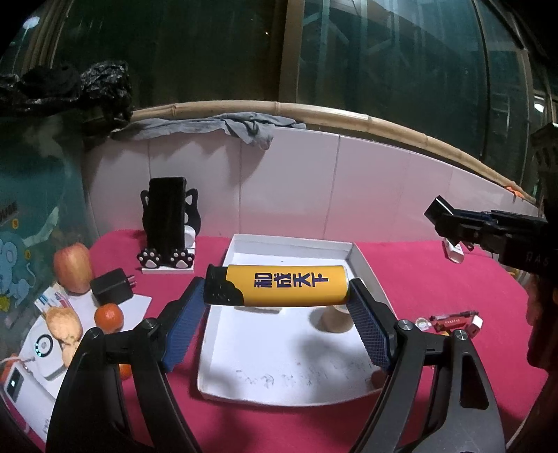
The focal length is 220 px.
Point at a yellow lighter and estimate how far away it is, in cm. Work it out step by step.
Pixel: (231, 285)
Endpoints: (275, 306), (276, 265)
Size in pixels = sqrt((276 - 275)^2 + (306 - 265)^2) = 41 px
True size ≈ 2.1 cm
Depth = focal length * true size / size in pixels = 220 * 2.1 / 41 = 11.3 cm
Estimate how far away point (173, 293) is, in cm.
30.0
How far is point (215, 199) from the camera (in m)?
0.426
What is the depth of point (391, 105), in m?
0.558
